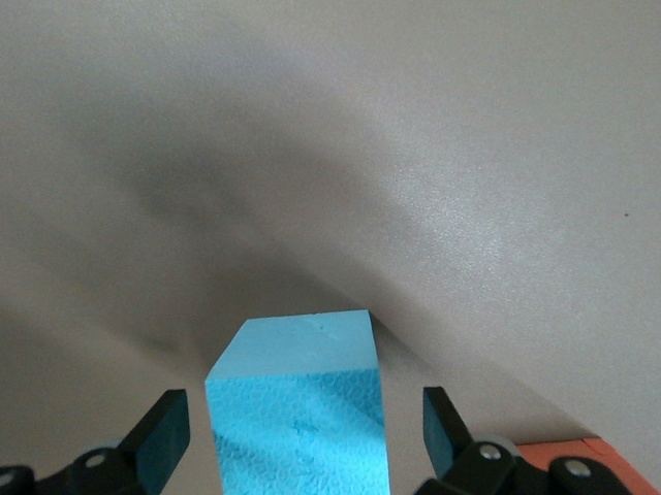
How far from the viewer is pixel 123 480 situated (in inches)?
3.71

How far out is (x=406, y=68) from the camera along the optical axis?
16.9 centimetres

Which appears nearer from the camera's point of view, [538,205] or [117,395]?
[538,205]

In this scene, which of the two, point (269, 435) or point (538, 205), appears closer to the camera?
point (269, 435)

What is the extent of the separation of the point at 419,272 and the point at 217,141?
0.11 metres

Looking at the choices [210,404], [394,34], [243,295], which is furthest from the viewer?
[243,295]

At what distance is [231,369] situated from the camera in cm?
13.8

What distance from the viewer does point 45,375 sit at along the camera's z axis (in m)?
0.20

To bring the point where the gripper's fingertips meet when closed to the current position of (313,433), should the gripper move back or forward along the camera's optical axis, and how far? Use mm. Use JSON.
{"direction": "back", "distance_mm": 31}

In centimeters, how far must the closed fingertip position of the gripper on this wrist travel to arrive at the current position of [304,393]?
3.6

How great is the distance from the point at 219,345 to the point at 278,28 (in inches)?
5.76

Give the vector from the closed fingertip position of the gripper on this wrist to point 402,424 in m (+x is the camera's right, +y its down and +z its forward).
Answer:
(0.045, 0.027, 0.033)

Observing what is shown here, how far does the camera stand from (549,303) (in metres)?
0.18

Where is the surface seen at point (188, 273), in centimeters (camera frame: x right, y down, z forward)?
(-6.8, 1.2, 18.8)

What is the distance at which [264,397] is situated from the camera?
0.430 feet

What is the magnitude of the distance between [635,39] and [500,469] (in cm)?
17.7

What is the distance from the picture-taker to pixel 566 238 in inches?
7.04

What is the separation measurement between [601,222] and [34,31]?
26.2 centimetres

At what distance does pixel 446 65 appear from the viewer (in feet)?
0.55

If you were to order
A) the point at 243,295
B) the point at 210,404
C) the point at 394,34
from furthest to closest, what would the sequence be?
the point at 243,295 > the point at 394,34 > the point at 210,404

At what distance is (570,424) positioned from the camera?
194 mm

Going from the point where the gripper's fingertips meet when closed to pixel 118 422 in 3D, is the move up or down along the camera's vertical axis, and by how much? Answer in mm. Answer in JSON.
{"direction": "down", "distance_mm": 29}

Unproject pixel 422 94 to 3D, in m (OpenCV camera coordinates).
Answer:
(0.039, -0.066, 0.171)

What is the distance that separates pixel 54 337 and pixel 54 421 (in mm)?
46

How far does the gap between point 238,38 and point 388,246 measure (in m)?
0.11

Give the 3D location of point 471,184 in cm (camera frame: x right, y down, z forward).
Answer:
(6.1, -2.9, 17.6)
